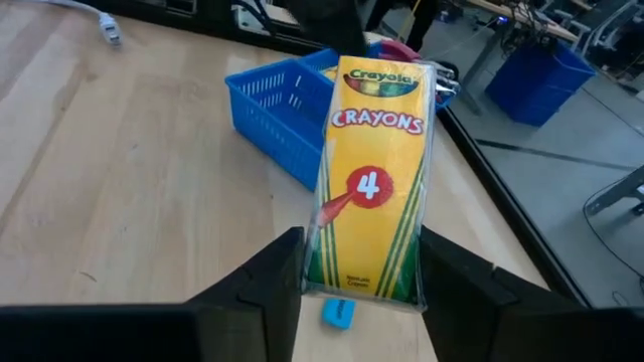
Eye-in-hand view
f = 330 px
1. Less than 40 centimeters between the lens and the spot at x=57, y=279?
yep
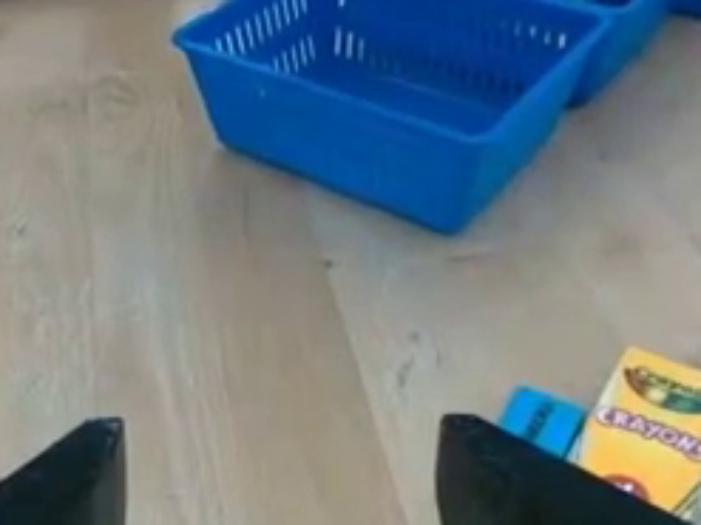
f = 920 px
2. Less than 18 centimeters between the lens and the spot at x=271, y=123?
nope
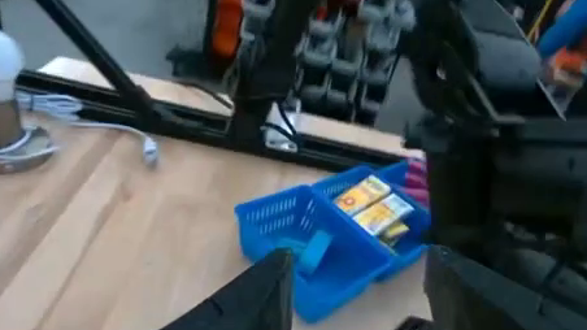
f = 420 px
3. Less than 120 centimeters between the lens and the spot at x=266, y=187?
yep
